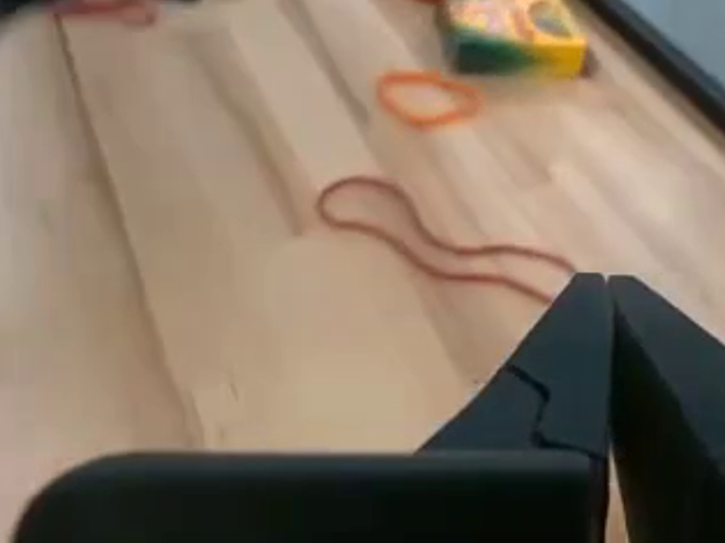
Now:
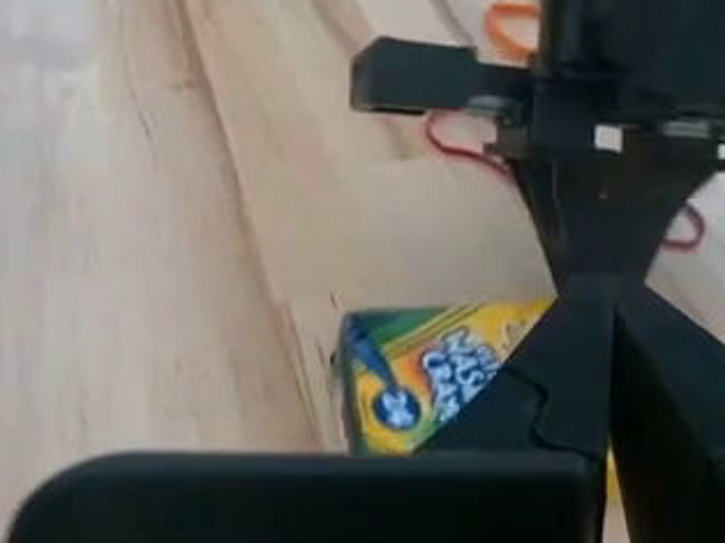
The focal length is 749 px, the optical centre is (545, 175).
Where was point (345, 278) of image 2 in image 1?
[242, 362]
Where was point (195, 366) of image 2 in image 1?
hidden
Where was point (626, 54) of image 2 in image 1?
moved
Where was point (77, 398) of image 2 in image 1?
out of view
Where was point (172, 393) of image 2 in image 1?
hidden
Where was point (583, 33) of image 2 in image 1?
moved
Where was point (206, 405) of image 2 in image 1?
hidden
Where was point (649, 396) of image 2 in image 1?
on the gripper
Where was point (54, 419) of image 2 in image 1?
out of view
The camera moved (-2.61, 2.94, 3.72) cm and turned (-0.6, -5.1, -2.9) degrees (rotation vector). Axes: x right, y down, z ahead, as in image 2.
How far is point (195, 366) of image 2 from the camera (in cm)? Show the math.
In image 1: hidden, so can't triangulate
Depth: about 25.4 cm
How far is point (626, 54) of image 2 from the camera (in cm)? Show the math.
In image 1: it moved, so can't triangulate
Depth: about 21.7 cm
